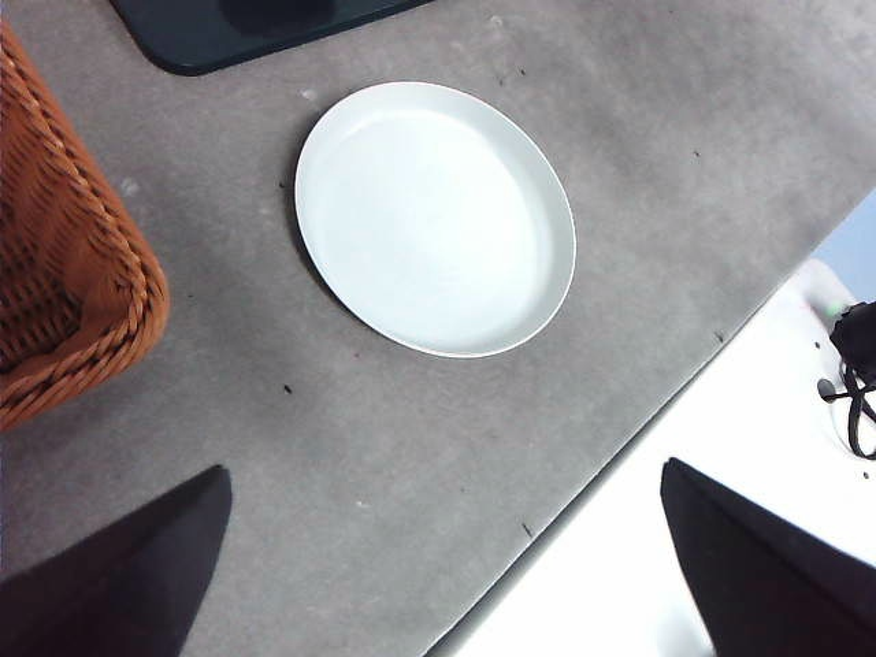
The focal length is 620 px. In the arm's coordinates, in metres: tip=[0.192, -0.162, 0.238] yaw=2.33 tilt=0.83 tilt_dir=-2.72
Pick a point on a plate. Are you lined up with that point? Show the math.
Plate: pixel (434, 216)
Spot straight below the gripper: (305, 555)
Error right in the picture: about 0.062 m
Error up in the picture: about 0.205 m
Picture right, in the arm's axes = (cos(yaw), sin(yaw)) = (cos(2.33), sin(2.33)) = (-0.688, 0.725)
Picture up, in the arm's axes = (-sin(yaw), cos(yaw)) = (-0.725, -0.688)
Move = error right * picture right + error up * picture up = 0.062 * (-0.688, 0.725) + 0.205 * (-0.725, -0.688) = (-0.191, -0.096) m
Goal = tip + move = (0.192, -0.162) + (-0.191, -0.096) = (0.001, -0.258) m
Length of the move = sqrt((-0.191)^2 + (-0.096)^2) = 0.214 m
Lined up (within 0.02 m)? 0.214 >= 0.02, so no
